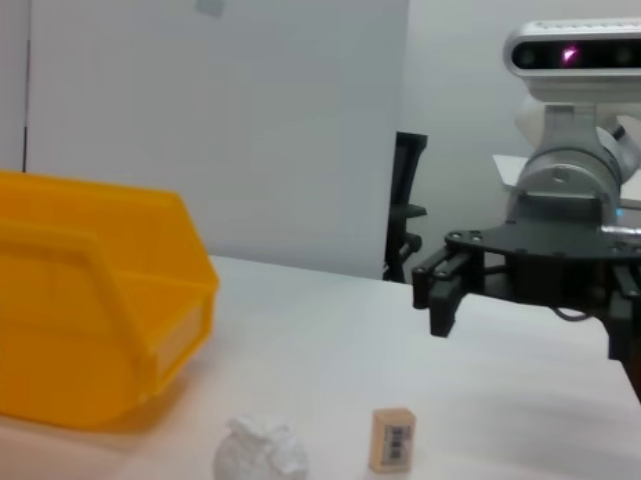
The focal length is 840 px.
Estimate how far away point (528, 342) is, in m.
0.682
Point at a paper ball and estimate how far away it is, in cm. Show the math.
Pixel: (259, 454)
Opposite edges: (217, 448), (303, 448)
Span in pixels = 303 - 217 = 86 px
True span ≈ 4.3 cm
Distance = focal length · true span / span in pixels = 840 · 4.3 / 86 = 42.0 cm
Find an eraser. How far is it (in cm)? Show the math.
Pixel: (393, 440)
Opposite edges: (370, 439), (412, 443)
Span in pixels = √((412 - 370)² + (443 - 439)²) = 42 px
True span ≈ 2.3 cm
Distance = focal length · true span / span in pixels = 840 · 2.3 / 42 = 46.0 cm
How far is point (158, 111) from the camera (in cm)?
88.1
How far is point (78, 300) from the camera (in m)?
0.458
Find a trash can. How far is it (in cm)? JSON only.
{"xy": [18, 288], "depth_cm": 46.9}
